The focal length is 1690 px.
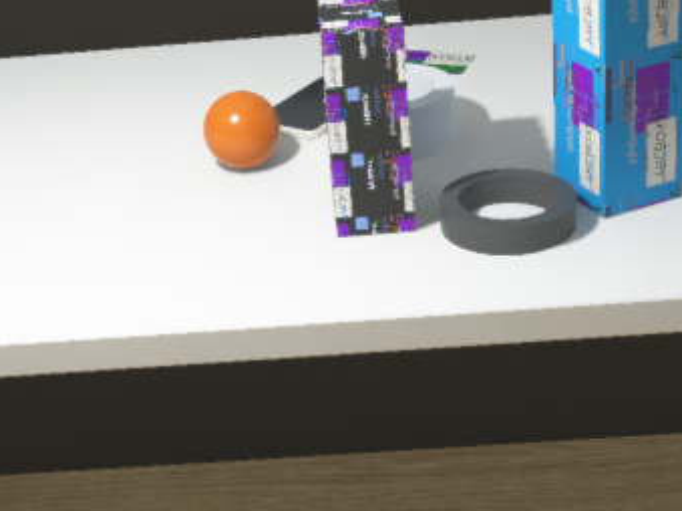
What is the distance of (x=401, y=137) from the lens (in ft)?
4.225

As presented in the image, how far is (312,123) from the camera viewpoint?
151.0cm

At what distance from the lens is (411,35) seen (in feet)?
5.633

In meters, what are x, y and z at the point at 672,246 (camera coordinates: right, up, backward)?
(0.246, 0.007, -1.277)

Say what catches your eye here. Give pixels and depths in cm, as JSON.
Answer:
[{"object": "ball", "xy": [242, 129], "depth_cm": 141.2}, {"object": "box", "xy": [620, 63], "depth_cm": 127.0}]

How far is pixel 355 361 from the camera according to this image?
7.136ft

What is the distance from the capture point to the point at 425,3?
1.956 m

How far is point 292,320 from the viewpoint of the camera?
1.213 meters

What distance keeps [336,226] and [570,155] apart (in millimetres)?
193

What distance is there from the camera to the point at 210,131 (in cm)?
142.4

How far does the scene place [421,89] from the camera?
4.918ft

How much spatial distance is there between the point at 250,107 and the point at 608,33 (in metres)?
0.320

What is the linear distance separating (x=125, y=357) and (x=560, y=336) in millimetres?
312

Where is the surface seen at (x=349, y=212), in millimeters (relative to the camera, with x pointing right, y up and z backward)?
(6, 34, -1314)
